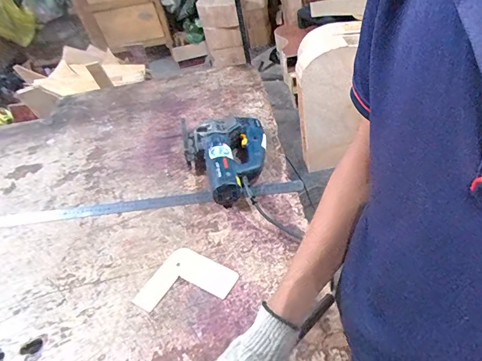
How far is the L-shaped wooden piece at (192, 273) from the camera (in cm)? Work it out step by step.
Edges: (135, 296), (239, 277)
True size ~ 18.7 cm
Size in the image = sqrt((239 - 135)**2 + (296 - 277)**2) = 106 px
Focal length ~ 370 px
Distance from the camera = focal length * true size / size in the image = 370 * 18.7 / 106 = 65.3 cm
